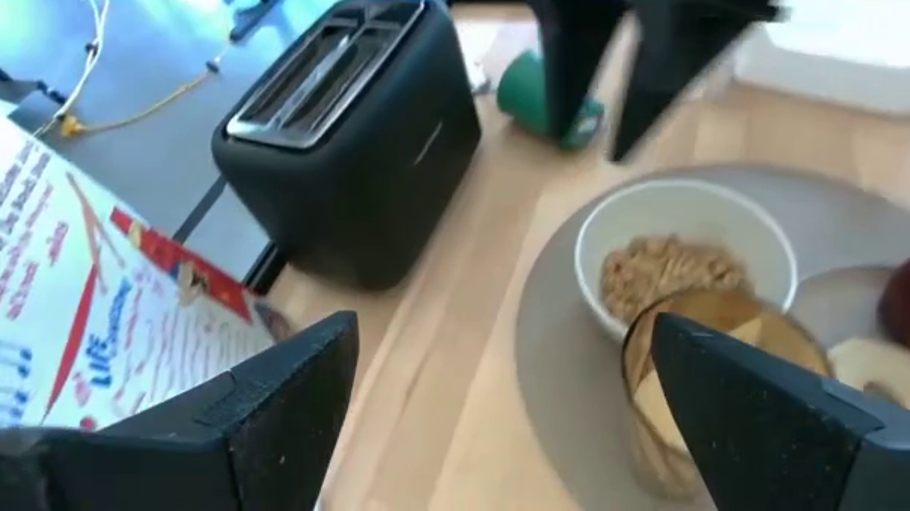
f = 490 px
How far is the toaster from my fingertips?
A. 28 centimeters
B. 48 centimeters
A. 28 centimeters
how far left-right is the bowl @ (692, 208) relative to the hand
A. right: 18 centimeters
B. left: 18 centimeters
A. right: 18 centimeters
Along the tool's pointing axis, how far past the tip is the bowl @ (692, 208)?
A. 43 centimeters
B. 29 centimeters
B. 29 centimeters
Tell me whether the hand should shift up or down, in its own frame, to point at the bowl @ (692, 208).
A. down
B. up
A. down
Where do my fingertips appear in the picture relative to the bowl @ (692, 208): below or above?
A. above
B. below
B. below
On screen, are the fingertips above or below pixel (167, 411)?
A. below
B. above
B. above
